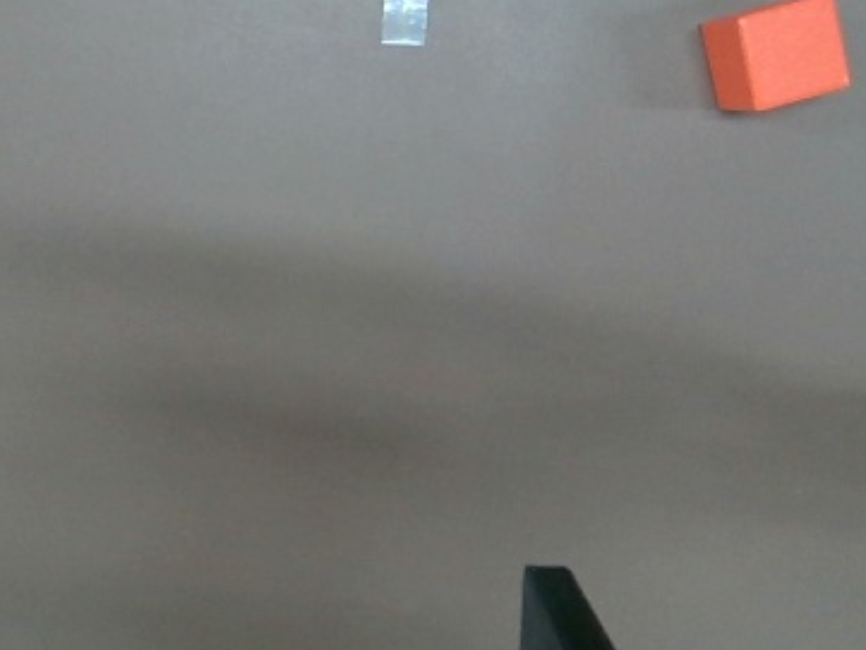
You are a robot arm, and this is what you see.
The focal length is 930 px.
Question: Say the depth of the red block at (773, 56). (in millimeters)
Answer: 461 mm

Question: Determine the left-right offset of the red block at (773, 56) from the fingertips. (in millimeters)
Answer: 241 mm to the right

Question: vertical offset, wrist-cam image, gripper line to the red block at (773, 56)
(in millimeters)
Answer: 125 mm up

